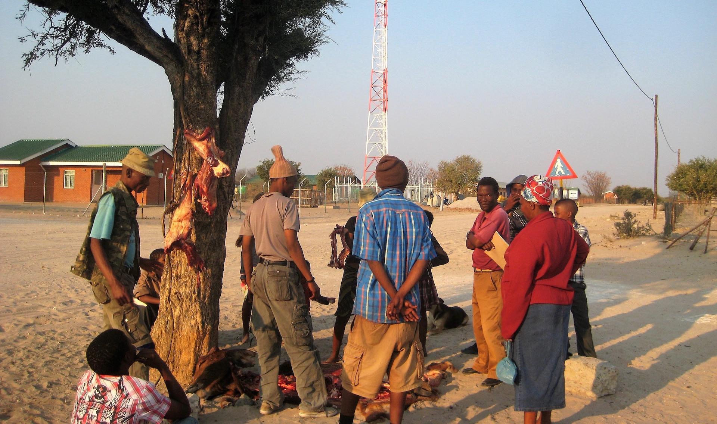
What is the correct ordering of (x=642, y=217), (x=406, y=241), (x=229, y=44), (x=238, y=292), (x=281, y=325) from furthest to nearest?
(x=642, y=217)
(x=238, y=292)
(x=229, y=44)
(x=281, y=325)
(x=406, y=241)

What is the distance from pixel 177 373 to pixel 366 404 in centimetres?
176

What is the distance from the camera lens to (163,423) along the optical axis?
12.7 feet

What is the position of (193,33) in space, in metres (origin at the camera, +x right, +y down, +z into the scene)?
(-1.48, -1.60, 4.68)

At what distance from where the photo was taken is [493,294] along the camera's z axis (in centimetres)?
520

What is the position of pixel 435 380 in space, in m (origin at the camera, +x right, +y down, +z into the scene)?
(0.75, 1.63, 5.06)

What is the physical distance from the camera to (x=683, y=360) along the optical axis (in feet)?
20.4

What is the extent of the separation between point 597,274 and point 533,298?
34.5 feet

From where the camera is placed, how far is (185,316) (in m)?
4.76

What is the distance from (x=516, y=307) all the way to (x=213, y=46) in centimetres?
346

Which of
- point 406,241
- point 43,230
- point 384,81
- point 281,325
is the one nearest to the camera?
point 406,241

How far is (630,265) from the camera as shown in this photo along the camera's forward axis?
1407 centimetres

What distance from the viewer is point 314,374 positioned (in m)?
4.28

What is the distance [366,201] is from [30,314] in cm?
482

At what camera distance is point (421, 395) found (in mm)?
4754

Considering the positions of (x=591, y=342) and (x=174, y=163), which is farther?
(x=591, y=342)

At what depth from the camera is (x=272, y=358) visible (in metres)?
4.42

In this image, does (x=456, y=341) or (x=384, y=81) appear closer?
(x=456, y=341)

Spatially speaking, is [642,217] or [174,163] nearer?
[174,163]

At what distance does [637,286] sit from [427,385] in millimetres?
8552

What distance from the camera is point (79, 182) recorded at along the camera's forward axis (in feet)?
120

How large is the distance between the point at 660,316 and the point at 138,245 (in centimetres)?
804

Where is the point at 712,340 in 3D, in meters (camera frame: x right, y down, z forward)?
(4.77, 1.74, 7.05)
